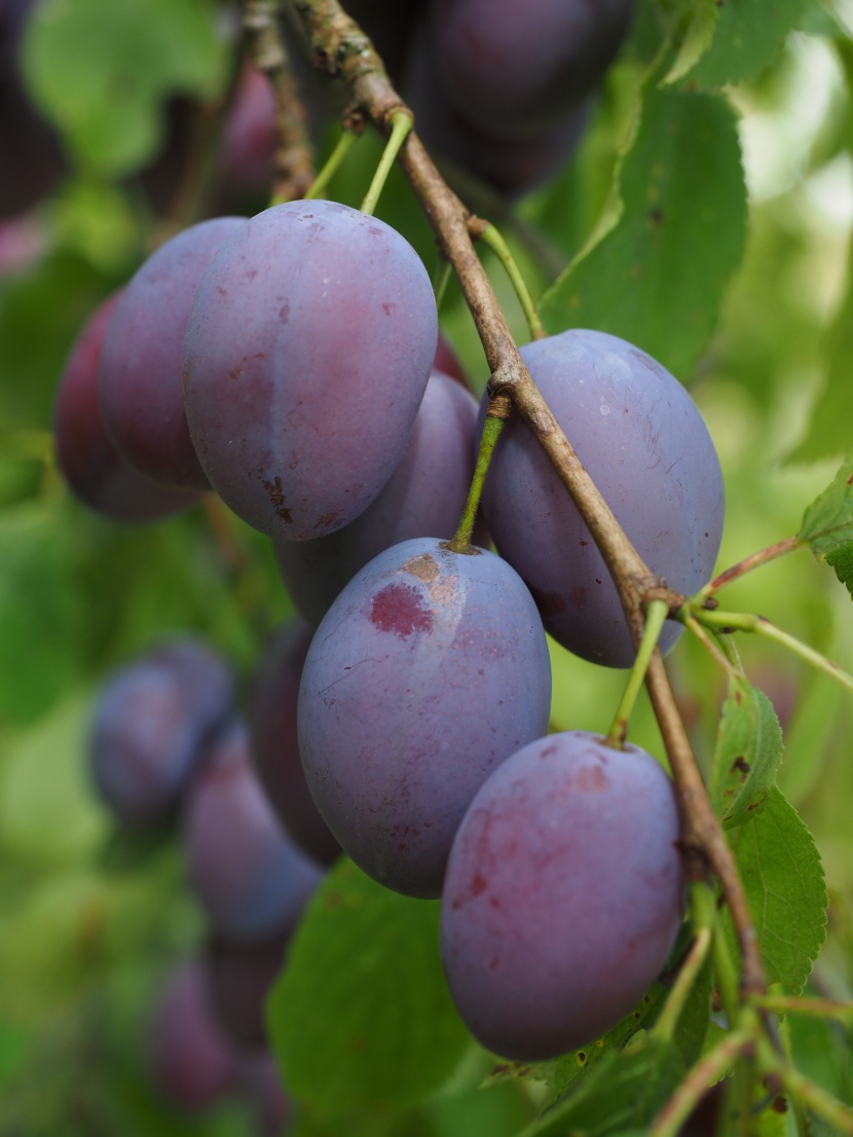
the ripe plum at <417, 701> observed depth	21.4 centimetres
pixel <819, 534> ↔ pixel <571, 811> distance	6.0 centimetres
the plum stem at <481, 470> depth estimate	22.8 centimetres
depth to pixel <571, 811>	19.9 centimetres
